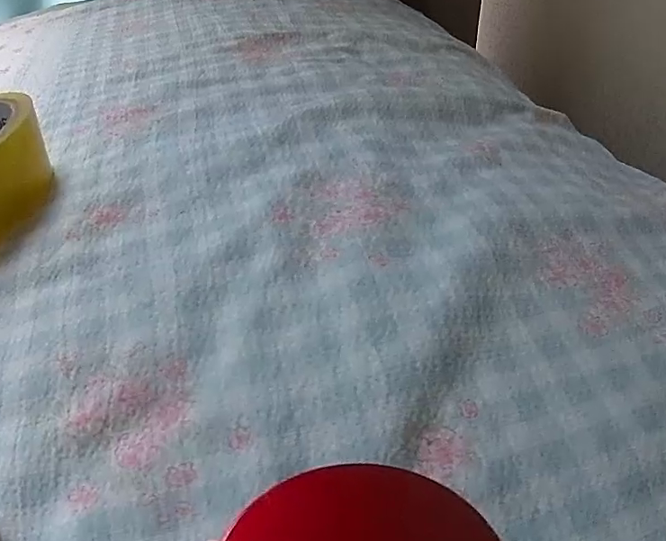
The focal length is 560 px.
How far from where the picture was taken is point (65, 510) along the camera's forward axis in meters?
0.12

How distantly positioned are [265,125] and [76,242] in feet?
0.37

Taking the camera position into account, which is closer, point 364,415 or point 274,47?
point 364,415

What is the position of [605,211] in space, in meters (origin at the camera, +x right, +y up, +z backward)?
(0.123, 0.033, -0.233)

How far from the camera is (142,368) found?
0.16m

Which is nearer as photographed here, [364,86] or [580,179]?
[580,179]

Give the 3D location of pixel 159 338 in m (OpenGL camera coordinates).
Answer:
(-0.054, -0.020, -0.167)

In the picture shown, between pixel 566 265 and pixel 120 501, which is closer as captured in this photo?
pixel 120 501

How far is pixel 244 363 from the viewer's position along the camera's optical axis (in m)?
0.16

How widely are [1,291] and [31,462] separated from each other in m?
0.08

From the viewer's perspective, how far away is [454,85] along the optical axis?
0.35m

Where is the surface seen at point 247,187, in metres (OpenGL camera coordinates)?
(-0.035, 0.035, -0.227)

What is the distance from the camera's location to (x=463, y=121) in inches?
11.59

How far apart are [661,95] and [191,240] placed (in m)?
0.45

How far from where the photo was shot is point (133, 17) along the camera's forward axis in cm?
46.4

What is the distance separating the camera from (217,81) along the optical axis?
32.5cm

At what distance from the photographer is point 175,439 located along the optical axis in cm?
14.0

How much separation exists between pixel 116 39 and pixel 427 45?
0.25 meters

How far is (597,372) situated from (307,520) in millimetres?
117

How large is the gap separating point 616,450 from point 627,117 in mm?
450

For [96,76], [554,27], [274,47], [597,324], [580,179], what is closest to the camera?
[597,324]

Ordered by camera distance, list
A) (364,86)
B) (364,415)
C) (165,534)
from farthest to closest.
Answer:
(364,86) → (364,415) → (165,534)

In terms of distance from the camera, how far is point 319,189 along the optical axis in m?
0.23
